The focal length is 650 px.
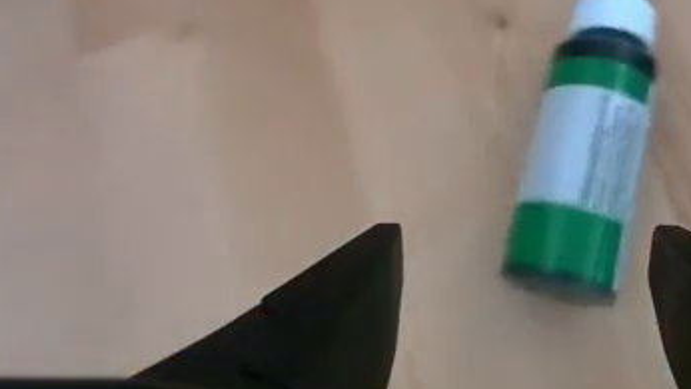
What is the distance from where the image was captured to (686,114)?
0.209 m

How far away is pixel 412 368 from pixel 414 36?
12.0 cm

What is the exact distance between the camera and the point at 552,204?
17.7 centimetres

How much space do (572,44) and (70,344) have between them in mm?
195

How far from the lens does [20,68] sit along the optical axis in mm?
282

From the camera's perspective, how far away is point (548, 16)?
23.3 cm

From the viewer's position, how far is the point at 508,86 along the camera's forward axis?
229 mm

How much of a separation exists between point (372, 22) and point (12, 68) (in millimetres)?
147

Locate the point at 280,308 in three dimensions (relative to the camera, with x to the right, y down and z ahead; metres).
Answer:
(-0.007, 0.013, 0.077)

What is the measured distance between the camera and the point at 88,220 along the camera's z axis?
0.836 feet

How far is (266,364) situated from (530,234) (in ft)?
0.420

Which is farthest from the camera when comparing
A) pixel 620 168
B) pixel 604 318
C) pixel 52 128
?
pixel 52 128

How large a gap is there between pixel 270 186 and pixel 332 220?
0.088 ft

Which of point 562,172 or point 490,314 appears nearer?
point 562,172

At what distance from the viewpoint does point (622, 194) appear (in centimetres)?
17.6

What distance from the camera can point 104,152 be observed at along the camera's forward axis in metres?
0.261

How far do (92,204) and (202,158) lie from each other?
43mm

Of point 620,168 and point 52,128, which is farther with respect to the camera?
point 52,128

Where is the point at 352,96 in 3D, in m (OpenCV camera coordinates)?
(0.003, -0.037, 0.243)

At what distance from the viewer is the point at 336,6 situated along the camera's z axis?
256 millimetres

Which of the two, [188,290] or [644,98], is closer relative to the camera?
[644,98]

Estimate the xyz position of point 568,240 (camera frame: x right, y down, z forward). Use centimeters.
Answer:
(6.1, 1.3, 17.3)

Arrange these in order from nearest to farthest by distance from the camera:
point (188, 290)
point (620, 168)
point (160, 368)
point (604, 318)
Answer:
point (160, 368)
point (620, 168)
point (604, 318)
point (188, 290)
